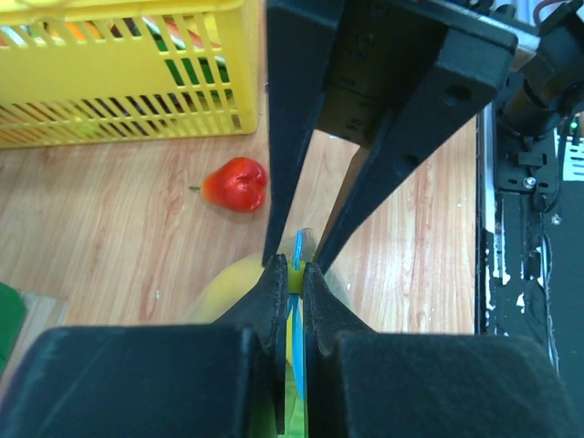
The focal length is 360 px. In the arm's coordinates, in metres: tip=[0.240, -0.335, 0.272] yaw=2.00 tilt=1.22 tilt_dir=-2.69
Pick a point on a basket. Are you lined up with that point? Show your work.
Basket: pixel (96, 70)
Where the gripper would land if lowered straight down: (316, 318)
Error right in the picture: about -0.194 m
Error up in the picture: about 0.202 m
Picture right, in the arm's axes = (cos(yaw), sin(yaw)) = (cos(2.00), sin(2.00)) = (-0.416, 0.909)
Picture up, in the arm's axes = (-sin(yaw), cos(yaw)) = (-0.909, -0.416)
Move = error right * picture right + error up * picture up = -0.194 * (-0.416, 0.909) + 0.202 * (-0.909, -0.416) = (-0.103, -0.260) m
Goal = tip + move = (0.240, -0.335) + (-0.103, -0.260) = (0.137, -0.595) m
Length of the move = sqrt((-0.103)^2 + (-0.260)^2) = 0.280 m
Lined up (within 0.02 m)? 0.280 >= 0.02, so no
